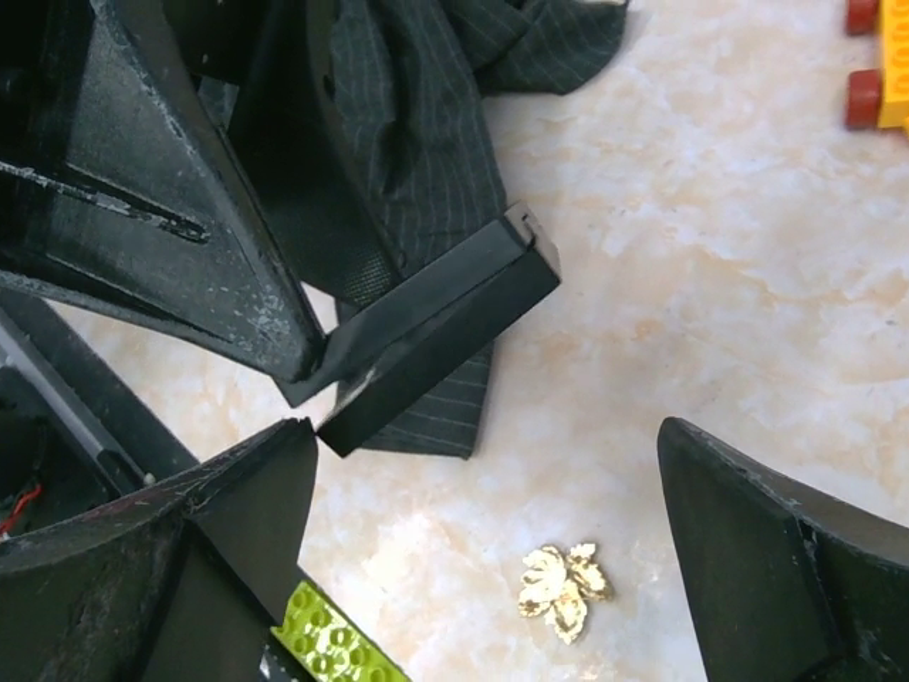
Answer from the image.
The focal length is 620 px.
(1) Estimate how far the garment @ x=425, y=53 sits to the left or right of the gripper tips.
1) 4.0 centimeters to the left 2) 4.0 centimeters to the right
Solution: 1) 4.0 centimeters to the left
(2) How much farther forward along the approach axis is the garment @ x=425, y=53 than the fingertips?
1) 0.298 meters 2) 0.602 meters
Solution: 1) 0.298 meters
